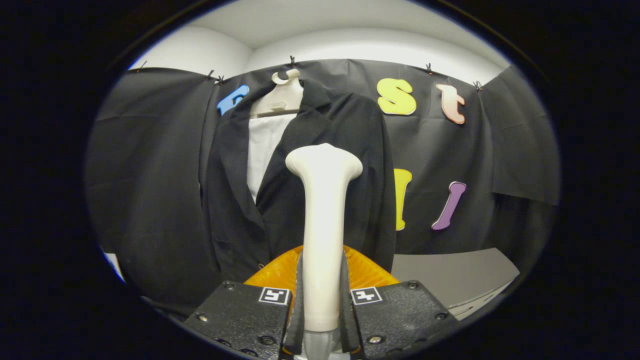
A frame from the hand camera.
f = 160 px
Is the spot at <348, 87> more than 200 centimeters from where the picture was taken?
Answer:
no
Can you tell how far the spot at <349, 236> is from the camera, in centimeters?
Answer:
24.2 centimeters
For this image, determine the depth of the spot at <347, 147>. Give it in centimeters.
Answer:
24.8 centimeters
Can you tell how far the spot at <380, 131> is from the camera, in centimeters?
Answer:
26.4 centimeters
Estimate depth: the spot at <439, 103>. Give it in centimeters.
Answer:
55.5 centimeters
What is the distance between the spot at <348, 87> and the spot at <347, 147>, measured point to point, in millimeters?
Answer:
626 millimeters
